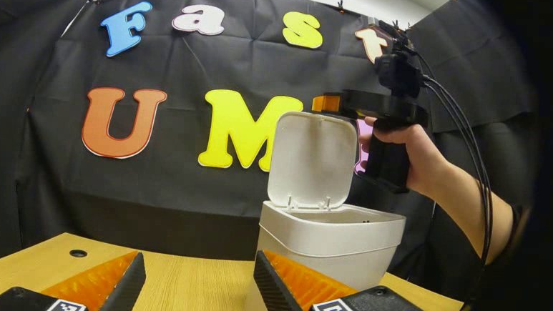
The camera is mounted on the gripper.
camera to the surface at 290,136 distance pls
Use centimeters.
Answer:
Roughly 42.4 centimeters
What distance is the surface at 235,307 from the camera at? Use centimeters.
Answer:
Roughly 37.6 centimeters
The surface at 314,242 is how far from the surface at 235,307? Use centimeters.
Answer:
Roughly 31.0 centimeters
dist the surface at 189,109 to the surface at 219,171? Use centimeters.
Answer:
Roughly 25.6 centimeters
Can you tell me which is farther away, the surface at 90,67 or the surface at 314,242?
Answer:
The surface at 90,67
